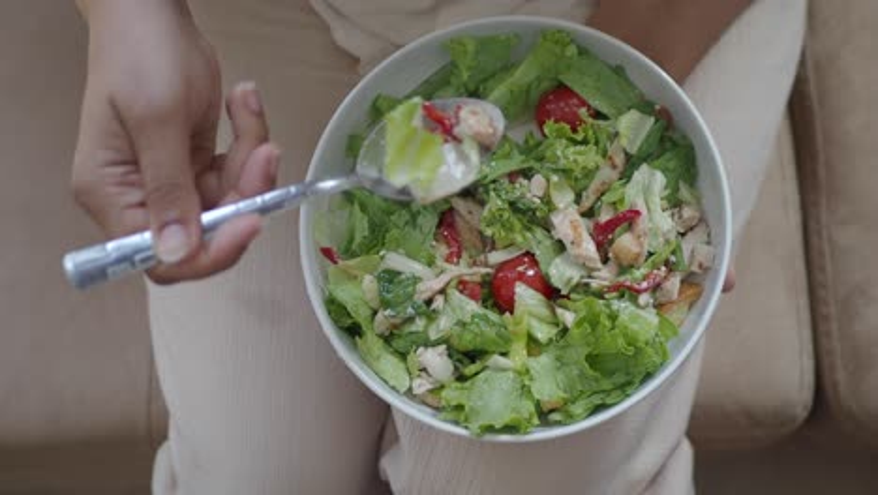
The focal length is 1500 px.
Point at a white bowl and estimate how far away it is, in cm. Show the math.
Pixel: (406, 81)
Edges: (308, 175), (728, 205)
Apparent size = √((728 − 308)² + (205 − 175)²) = 421 px
Physical size ≈ 19.9 cm
Distance = focal length × physical size ÷ apparent size = 1500 × 19.9 ÷ 421 = 70.9 cm
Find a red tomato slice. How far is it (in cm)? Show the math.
Pixel: (518, 274)
Edges: (494, 293), (539, 269)
Apparent size = √((539 − 494)² + (293 − 269)²) = 51 px
Physical size ≈ 2.4 cm
Distance = focal length × physical size ÷ apparent size = 1500 × 2.4 ÷ 51 = 70.6 cm
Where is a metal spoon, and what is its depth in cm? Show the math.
Pixel: (267, 203)
Edges: (68, 274), (503, 124)
Apparent size = √((503 − 68)² + (274 − 124)²) = 460 px
Physical size ≈ 18.8 cm
Distance = focal length × physical size ÷ apparent size = 1500 × 18.8 ÷ 460 = 61.3 cm
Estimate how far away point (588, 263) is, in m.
0.695
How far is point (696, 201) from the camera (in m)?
0.712
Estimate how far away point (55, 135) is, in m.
0.890
